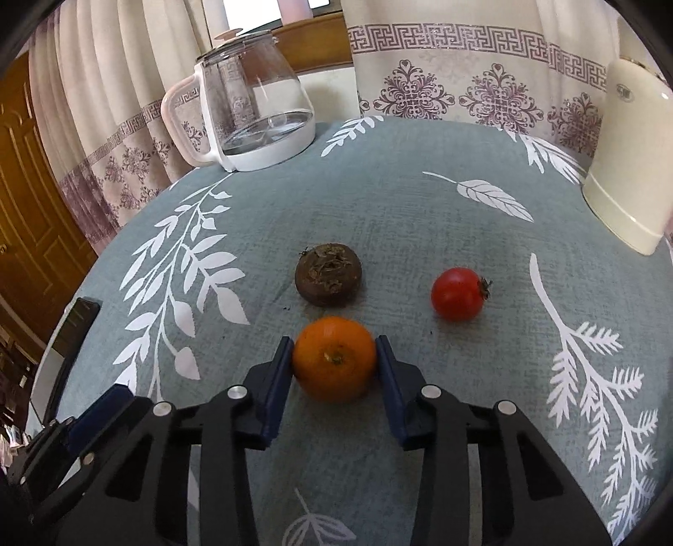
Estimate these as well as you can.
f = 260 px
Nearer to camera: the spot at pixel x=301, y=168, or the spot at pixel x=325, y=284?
the spot at pixel x=325, y=284
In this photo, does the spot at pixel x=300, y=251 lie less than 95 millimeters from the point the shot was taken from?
no
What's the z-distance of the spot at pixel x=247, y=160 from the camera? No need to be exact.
305 millimeters
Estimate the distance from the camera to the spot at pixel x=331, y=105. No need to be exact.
441 millimeters
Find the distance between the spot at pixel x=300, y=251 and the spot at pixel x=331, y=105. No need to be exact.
417 millimeters
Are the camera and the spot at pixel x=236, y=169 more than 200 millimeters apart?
yes
